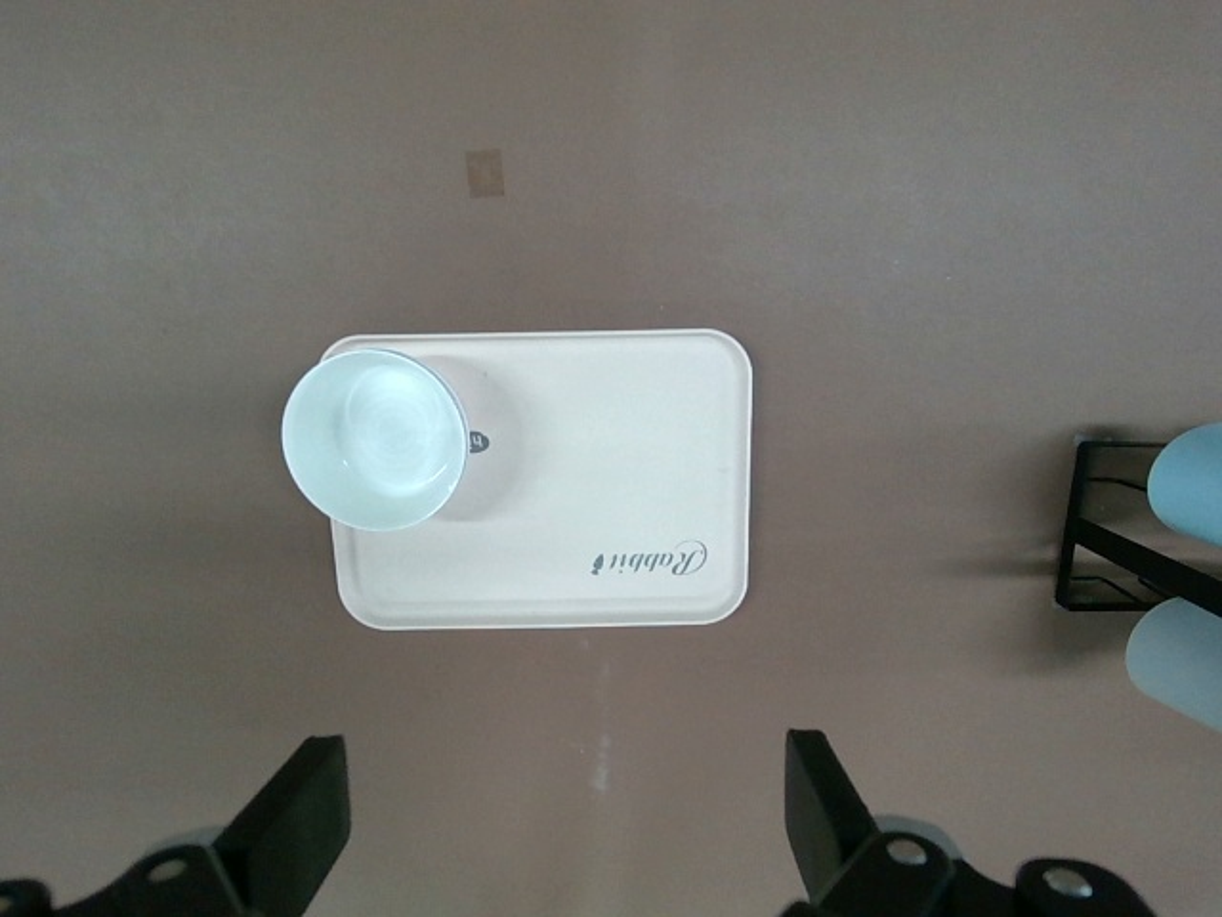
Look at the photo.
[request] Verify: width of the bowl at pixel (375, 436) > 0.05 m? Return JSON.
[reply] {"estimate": true}
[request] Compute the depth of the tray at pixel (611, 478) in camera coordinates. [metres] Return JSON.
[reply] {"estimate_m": 0.546}
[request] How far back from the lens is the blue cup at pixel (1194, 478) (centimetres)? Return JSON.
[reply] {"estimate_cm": 44.8}
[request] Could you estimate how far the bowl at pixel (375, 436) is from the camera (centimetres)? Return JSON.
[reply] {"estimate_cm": 51.9}
